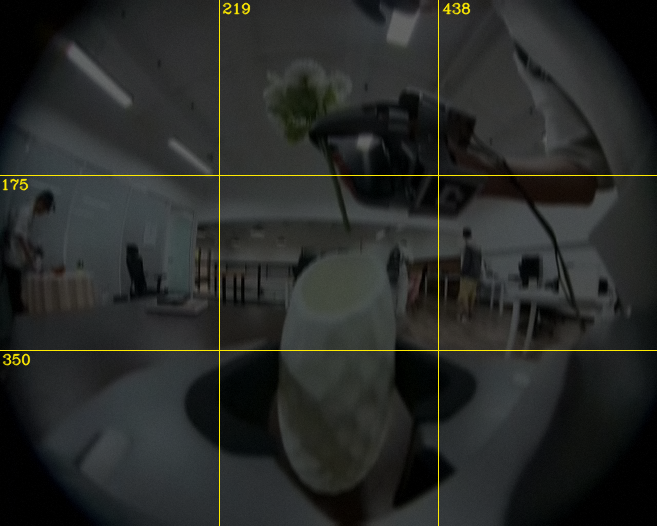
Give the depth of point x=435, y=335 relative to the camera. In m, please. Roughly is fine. Around 1.8 m.
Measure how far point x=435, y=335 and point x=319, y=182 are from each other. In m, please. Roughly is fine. Around 4.0 m.
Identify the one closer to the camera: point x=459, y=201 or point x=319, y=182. Point x=459, y=201.
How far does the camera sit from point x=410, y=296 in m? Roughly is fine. Around 3.2 m.
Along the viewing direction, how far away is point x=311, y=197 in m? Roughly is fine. Around 3.7 m.
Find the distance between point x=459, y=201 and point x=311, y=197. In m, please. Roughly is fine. Around 3.9 m.
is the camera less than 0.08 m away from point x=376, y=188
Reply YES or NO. NO.
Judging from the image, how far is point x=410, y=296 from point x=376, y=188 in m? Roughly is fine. Around 3.6 m.
